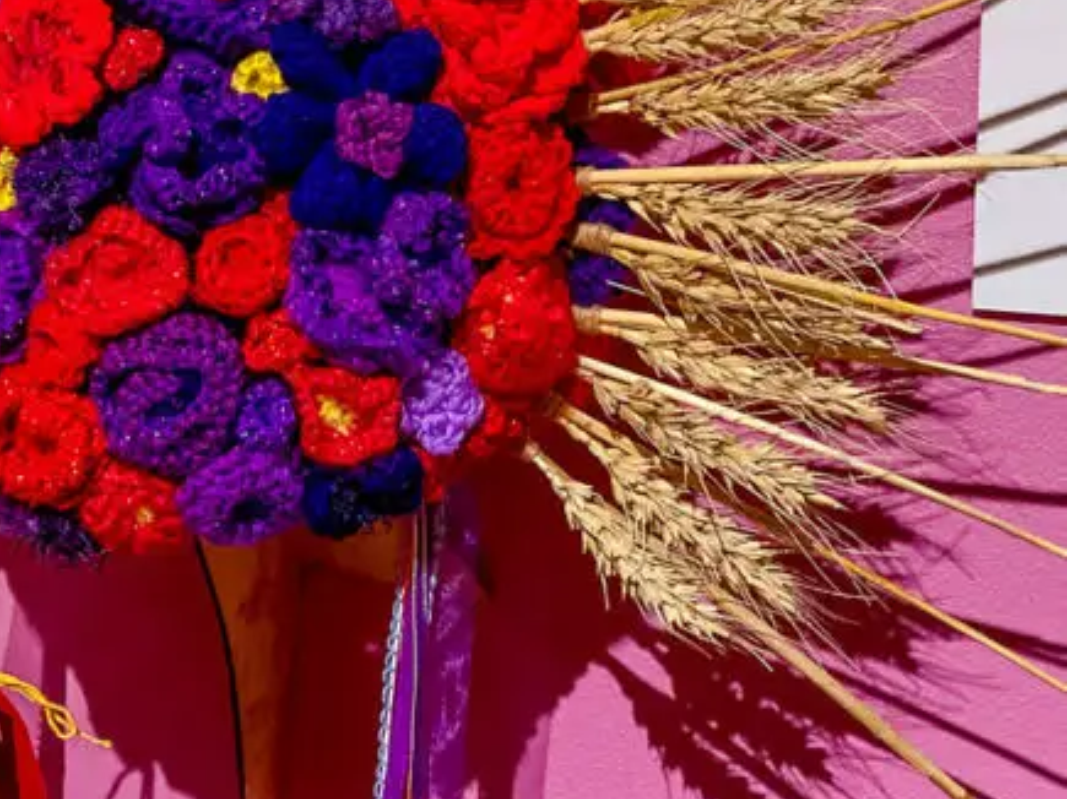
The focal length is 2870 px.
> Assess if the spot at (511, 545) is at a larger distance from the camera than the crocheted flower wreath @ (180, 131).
yes
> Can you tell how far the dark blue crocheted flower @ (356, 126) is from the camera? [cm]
92.8
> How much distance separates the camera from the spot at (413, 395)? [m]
0.942
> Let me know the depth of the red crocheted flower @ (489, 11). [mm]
948
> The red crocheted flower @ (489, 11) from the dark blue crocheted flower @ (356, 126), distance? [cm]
6.2
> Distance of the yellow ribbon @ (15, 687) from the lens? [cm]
105.2
